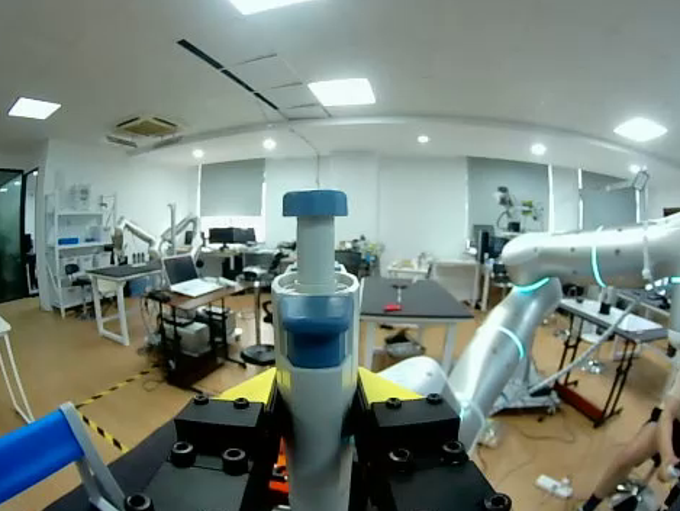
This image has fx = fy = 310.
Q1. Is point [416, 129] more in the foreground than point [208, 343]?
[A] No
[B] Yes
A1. A

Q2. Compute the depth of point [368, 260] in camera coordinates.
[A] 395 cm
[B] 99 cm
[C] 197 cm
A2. A

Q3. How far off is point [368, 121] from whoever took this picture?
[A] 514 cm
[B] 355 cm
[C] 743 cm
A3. B

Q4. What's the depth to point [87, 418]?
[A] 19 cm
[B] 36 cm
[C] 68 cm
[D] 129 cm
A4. D

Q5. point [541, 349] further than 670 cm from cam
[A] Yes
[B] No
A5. B

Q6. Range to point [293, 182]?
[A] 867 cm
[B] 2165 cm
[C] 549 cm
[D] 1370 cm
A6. C

